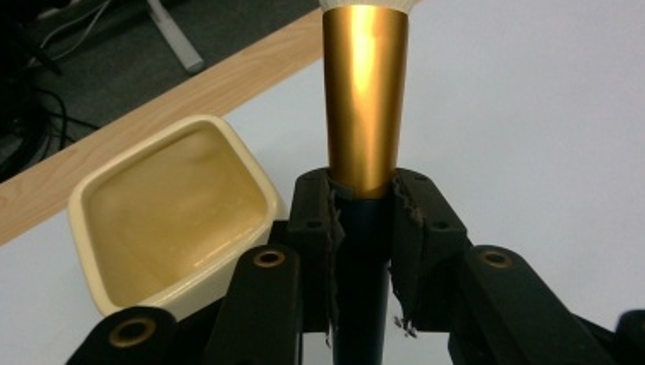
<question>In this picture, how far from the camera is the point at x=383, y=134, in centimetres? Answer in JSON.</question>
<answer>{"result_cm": 8.3}</answer>
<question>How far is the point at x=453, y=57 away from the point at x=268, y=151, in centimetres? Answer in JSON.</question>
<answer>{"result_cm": 18.9}</answer>
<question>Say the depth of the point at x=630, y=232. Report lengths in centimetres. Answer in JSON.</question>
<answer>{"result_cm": 23.5}</answer>
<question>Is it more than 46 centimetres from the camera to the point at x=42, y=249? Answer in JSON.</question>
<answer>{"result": false}</answer>
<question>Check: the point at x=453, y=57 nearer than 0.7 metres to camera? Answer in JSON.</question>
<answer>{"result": true}</answer>
